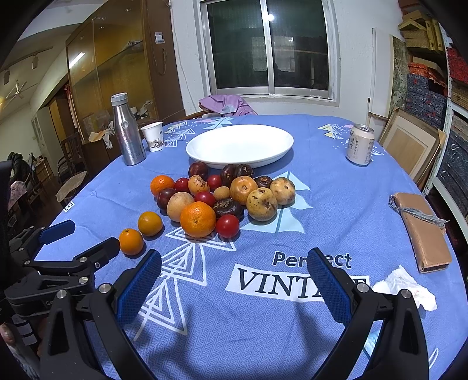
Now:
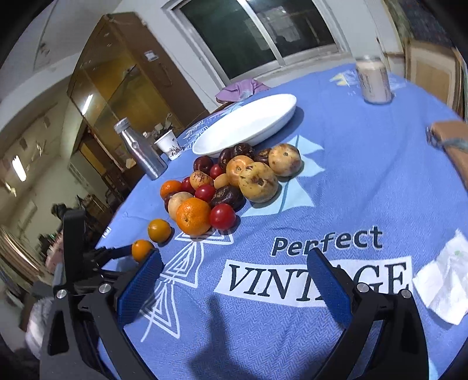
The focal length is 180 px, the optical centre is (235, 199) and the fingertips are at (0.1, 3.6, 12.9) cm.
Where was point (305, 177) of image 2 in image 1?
[295, 209]
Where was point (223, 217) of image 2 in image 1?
[231, 226]
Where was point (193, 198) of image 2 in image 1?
[201, 202]
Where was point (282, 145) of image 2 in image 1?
[284, 179]
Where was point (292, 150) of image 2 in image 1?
[291, 185]
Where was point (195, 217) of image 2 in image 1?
[205, 221]
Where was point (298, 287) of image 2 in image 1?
[298, 288]
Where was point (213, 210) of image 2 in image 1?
[221, 218]
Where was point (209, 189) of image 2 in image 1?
[209, 196]
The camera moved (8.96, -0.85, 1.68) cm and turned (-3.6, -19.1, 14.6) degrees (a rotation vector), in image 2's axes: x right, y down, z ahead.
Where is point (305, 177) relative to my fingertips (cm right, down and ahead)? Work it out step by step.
In image 1: (295, 209)
Lens distortion: small
With the camera's turn undone = (295, 209) rotated by (3.6, 19.1, -14.6) degrees = (372, 171)
Shift in x = 372 - 305 = 67 px
Pixels from centre = 372 - 235 = 137 px
Depth = (focal length · move right - pixels from centre · move ahead) / shift = (180 · 8.96 - 137 · 1.68) / 67 = (1612.8 - 230.16) / 67 = 1382.64 / 67 = 20.6 cm
Right of the camera ≈ 8.5 cm
Down from the camera ≈ -2.6 cm
Offset = (right, down, depth) - fingertips = (8.5, -2.6, 20.6) - (0.1, 3.6, 12.9) = (8.4, -6.2, 7.7) cm
Would the fingertips close on that exact spot? no
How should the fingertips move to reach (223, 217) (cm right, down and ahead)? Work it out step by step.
In image 1: (231, 226)
Lens distortion: small
With the camera's turn undone = (231, 226) rotated by (3.6, 19.1, -14.6) degrees = (298, 208)
Shift in x = 298 - 223 = 75 px
Pixels from centre = 298 - 235 = 63 px
Depth = (focal length · move right - pixels from centre · move ahead) / shift = (180 · 8.96 - 63 · 1.68) / 75 = (1612.8 - 105.84) / 75 = 1506.96 / 75 = 20.1 cm
Right of the camera = (x - centre x) · depth / focal length = (223 - 235) · 20.1 / 180 = -1.3 cm
Down from the camera = (y - centre y) · depth / focal length = (217 - 199) · 20.1 / 180 = 2.0 cm
Offset = (right, down, depth) - fingertips = (-1.3, 2.0, 20.1) - (0.1, 3.6, 12.9) = (-1.4, -1.6, 7.2) cm
Would the fingertips close on that exact spot? no
